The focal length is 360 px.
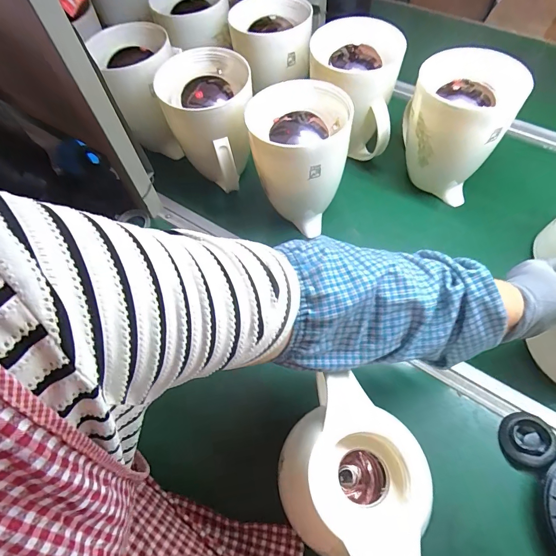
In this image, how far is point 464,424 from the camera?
1.508ft

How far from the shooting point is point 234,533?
416 millimetres

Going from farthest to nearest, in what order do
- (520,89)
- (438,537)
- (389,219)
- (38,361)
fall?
1. (389,219)
2. (520,89)
3. (438,537)
4. (38,361)

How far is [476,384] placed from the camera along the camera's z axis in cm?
49.0

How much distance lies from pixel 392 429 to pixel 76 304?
0.893 feet

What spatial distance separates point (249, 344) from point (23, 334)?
13.6 cm

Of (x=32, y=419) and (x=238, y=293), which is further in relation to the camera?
(x=238, y=293)

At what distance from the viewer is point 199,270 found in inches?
9.04

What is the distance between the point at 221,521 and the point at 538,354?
0.46 metres

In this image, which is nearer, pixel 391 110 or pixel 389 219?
pixel 389 219

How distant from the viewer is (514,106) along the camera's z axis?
0.49m

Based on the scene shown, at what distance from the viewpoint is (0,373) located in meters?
0.15

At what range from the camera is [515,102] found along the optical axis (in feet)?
1.62

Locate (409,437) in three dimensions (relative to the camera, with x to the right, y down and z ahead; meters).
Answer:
(0.117, 0.141, 0.314)

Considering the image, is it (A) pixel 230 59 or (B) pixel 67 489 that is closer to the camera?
(B) pixel 67 489

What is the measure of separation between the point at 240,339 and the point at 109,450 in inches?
4.07

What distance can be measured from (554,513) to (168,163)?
2.594 feet

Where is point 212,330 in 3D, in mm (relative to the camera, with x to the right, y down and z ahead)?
(-42, 34, 229)

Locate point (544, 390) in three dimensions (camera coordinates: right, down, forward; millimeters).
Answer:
(371, 156, 495)

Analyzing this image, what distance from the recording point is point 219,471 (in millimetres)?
464

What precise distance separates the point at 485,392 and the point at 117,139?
0.64 m

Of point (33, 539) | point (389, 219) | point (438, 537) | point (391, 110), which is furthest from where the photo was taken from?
point (391, 110)

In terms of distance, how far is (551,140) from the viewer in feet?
2.23
